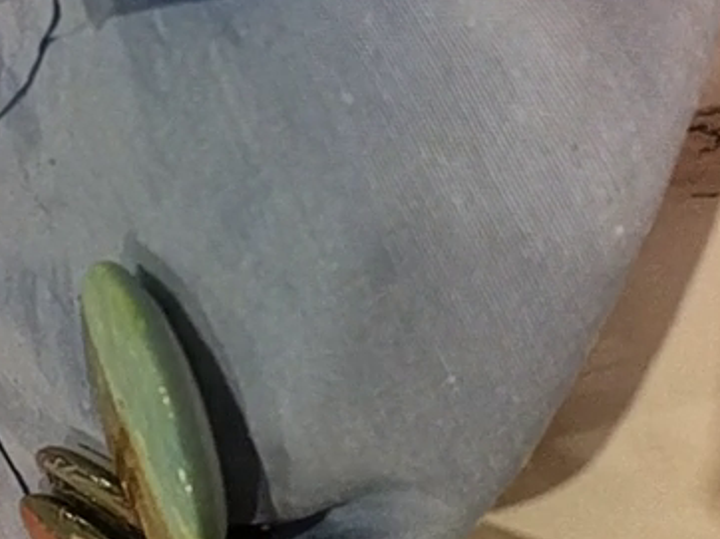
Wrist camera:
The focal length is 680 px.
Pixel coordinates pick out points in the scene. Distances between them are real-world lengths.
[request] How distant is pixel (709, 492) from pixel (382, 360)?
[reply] 5.0 cm
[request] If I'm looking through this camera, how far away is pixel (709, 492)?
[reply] 8.3 cm
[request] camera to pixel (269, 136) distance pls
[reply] 9.5 cm
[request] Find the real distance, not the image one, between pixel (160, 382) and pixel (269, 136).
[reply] 3.9 cm
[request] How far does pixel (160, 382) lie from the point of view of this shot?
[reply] 9.3 cm
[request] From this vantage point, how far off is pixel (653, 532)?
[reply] 8.7 cm
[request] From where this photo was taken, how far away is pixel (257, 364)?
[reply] 10.0 cm
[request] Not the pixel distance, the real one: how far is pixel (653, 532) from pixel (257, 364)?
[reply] 6.3 cm
